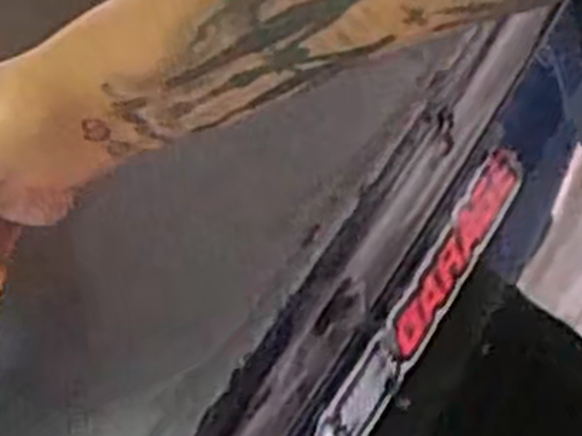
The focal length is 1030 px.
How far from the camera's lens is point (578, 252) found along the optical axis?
1.404 metres

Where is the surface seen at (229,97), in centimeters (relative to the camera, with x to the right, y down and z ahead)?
(-2.0, -3.8, 33.3)

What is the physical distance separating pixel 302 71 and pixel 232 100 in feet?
0.080

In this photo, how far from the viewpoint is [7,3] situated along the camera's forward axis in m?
0.514

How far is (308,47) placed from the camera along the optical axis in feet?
1.056

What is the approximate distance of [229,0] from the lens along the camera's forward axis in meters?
0.308

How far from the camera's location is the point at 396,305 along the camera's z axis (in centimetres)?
48.8

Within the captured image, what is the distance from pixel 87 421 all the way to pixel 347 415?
0.434ft

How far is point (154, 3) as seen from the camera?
1.038ft

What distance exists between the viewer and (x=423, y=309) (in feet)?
1.642

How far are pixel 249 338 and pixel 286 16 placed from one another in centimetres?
13.8

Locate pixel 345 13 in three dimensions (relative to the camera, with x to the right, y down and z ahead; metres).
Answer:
(0.016, -0.060, 0.312)

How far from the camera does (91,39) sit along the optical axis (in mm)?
320

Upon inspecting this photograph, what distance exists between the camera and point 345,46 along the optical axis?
0.323 metres

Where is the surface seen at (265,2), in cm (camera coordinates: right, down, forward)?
(-0.8, -6.3, 30.8)
